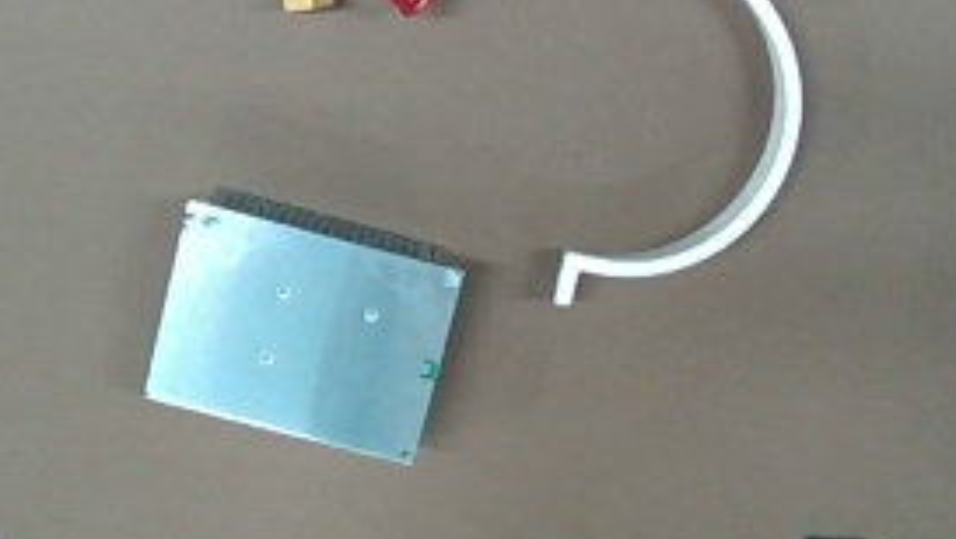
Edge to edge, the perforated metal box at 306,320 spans 0.130 m.
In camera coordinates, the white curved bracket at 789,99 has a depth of 0.621 m.
